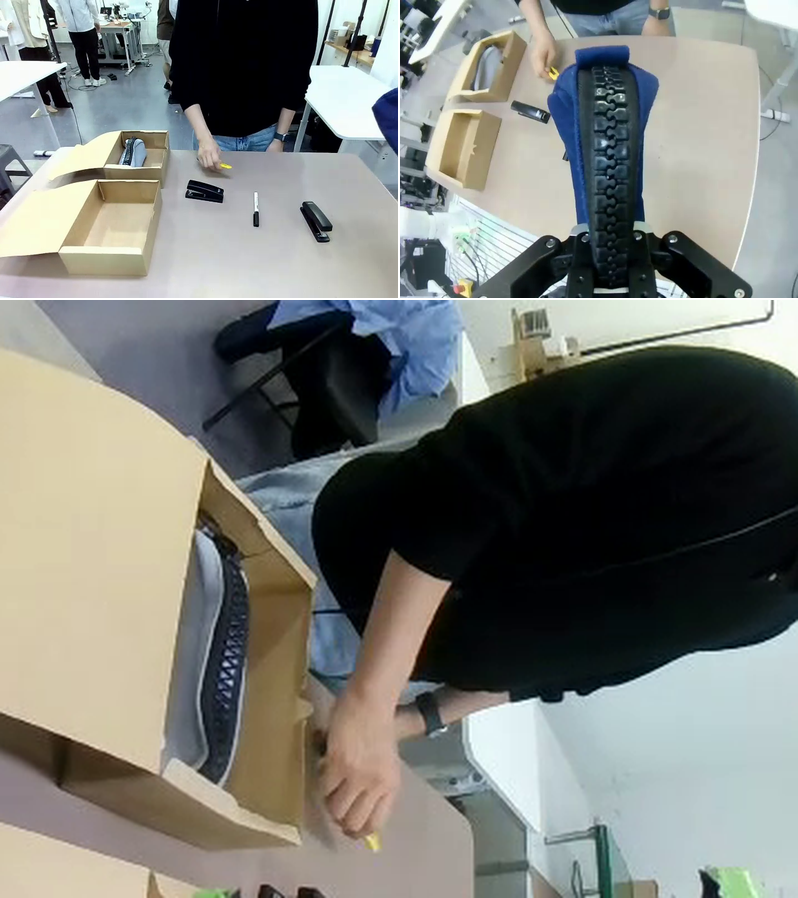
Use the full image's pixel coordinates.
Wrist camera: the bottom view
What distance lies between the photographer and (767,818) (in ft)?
11.610

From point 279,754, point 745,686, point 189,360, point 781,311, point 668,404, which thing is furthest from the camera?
point 745,686

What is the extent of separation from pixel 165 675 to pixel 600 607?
0.508 meters

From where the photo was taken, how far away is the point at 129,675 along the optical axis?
457mm

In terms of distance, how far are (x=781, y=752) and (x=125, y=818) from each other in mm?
3931

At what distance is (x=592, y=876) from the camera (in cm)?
260.4

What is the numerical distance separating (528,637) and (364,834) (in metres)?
0.282

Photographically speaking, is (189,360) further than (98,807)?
Yes

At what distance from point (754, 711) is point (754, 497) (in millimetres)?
3235

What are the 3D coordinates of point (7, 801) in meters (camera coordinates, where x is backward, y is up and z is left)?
(-0.438, -0.116, 0.239)

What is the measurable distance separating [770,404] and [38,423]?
2.134ft

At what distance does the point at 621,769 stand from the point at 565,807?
1892mm

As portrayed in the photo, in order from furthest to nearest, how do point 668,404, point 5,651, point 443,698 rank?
1. point 443,698
2. point 668,404
3. point 5,651

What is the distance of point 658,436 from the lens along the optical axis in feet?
2.449

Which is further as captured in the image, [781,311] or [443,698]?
[781,311]

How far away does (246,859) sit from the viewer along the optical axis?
0.666 metres

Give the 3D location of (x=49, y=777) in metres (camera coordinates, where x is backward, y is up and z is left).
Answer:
(-0.476, -0.109, 0.226)

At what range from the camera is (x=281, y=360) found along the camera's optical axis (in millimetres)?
2337

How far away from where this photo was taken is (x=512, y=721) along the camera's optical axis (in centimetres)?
177.0

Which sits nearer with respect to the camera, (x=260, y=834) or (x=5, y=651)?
(x=5, y=651)

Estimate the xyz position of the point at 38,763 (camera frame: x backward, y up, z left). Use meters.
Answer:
(-0.470, -0.099, 0.230)

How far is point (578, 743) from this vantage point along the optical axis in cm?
395.9

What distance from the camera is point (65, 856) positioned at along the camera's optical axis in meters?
0.379
